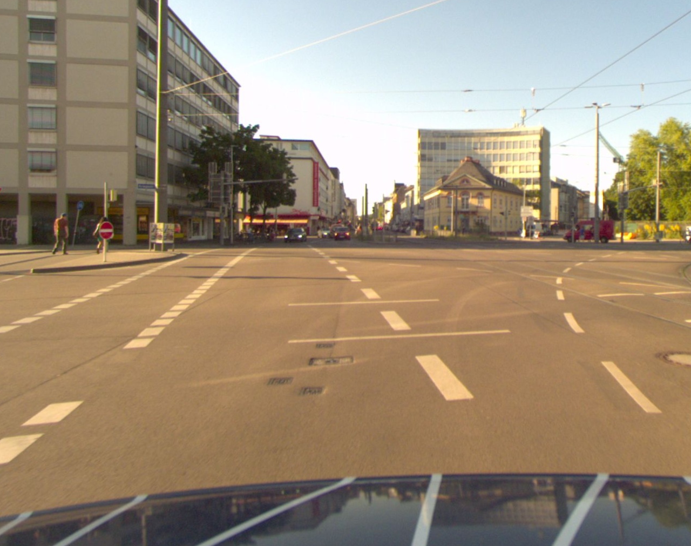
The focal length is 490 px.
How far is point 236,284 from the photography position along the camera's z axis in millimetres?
13835

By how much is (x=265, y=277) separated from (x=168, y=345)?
789 centimetres

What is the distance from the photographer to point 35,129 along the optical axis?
38.3 metres

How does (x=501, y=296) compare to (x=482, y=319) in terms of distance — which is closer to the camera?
(x=482, y=319)

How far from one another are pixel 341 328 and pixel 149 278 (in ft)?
29.7

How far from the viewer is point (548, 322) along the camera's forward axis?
8.03m

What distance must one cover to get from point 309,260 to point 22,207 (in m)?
27.2

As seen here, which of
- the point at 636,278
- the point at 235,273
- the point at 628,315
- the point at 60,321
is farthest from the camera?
the point at 235,273

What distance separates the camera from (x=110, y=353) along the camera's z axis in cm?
725

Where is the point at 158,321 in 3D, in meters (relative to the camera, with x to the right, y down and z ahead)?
(-3.04, 0.78, 9.31)

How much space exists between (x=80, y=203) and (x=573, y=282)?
33228mm

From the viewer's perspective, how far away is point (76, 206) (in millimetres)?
40912

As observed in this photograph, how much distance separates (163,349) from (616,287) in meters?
10.8

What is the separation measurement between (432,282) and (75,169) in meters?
33.3

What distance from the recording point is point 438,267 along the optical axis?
1777 centimetres

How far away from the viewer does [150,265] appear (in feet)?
62.3

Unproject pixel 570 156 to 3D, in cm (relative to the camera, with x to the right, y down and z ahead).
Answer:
(1210, -615, 2397)

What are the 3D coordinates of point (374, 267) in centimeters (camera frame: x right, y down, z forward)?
(124, -21, 1786)

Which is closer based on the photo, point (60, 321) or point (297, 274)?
point (60, 321)

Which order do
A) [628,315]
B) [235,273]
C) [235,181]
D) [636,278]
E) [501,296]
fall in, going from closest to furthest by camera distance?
[628,315], [501,296], [636,278], [235,273], [235,181]

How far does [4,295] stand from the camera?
12929mm

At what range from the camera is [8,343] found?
8.09 meters
